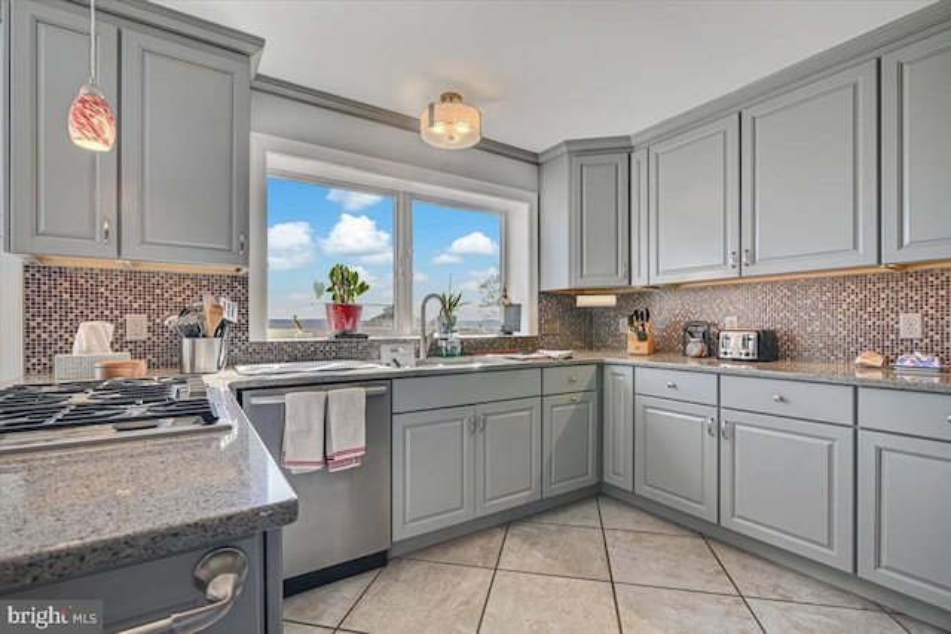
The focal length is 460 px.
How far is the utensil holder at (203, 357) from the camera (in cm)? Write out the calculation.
Endpoints: (180, 355), (226, 355)
Real size: about 19.4 cm
Apparent size = 226 - 180 = 46 px
Depth = focal length * real size / apparent size = 460 * 19.4 / 46 = 194.0 cm
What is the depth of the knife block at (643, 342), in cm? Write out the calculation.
Endpoints: (643, 322), (643, 355)
Real size: about 21.6 cm
Apparent size = 355 - 322 = 33 px
Depth = focal length * real size / apparent size = 460 * 21.6 / 33 = 301.1 cm
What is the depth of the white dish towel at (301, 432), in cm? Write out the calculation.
Endpoints: (304, 391), (301, 473)
Real size: about 32.9 cm
Apparent size = sqrt((304 - 301)^2 + (473 - 391)^2) = 82 px
Depth = focal length * real size / apparent size = 460 * 32.9 / 82 = 184.6 cm
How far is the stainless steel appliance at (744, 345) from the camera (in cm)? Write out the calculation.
Endpoints: (717, 344), (778, 345)
Real size: about 34.4 cm
Apparent size = sqrt((778 - 717)^2 + (345 - 344)^2) = 61 px
Depth = focal length * real size / apparent size = 460 * 34.4 / 61 = 259.4 cm
